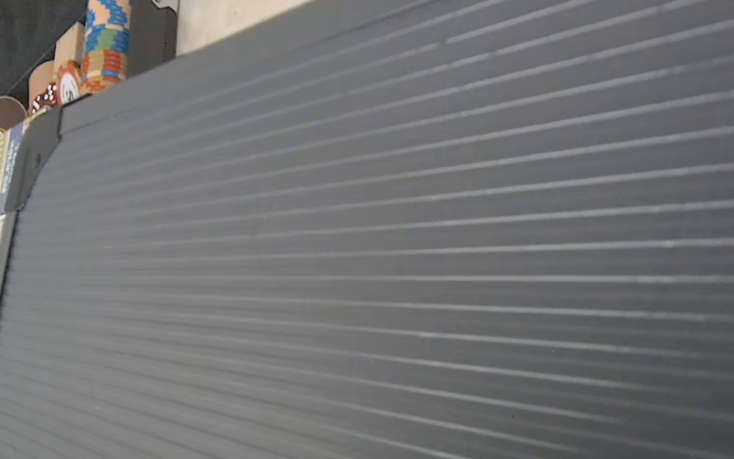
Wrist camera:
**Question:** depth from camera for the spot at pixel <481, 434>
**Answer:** approximately 9.2 cm

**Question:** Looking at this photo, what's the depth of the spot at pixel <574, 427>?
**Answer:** approximately 8.5 cm

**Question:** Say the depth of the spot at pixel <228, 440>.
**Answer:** approximately 12.2 cm

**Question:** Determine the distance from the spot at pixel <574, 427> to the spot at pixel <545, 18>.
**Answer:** approximately 7.0 cm

